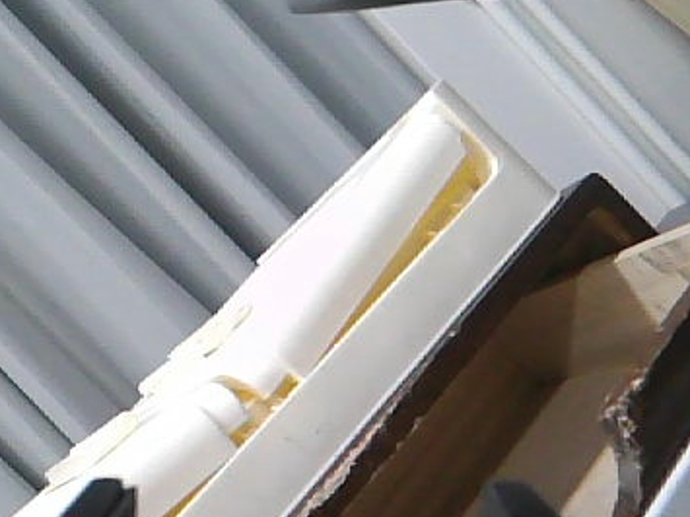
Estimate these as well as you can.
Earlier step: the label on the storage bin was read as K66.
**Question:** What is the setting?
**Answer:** It looks like an indoor spot by grey, curtain-like folds and a pale wall or panel.

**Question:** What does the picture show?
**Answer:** A tilted close-up shows an open drawer with a dark worn edge, beside a white casing holding white rounded pieces with yellow showing around them, in front of grey folds.

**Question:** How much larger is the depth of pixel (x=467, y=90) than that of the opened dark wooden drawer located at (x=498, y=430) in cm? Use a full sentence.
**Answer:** The depth of pixel (x=467, y=90) exceeds that of the opened dark wooden drawer located at (x=498, y=430) by 63.1 cm.

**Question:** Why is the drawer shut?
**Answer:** The drawer isn't shut; it is open, and its inside is visible.

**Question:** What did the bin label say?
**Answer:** K66

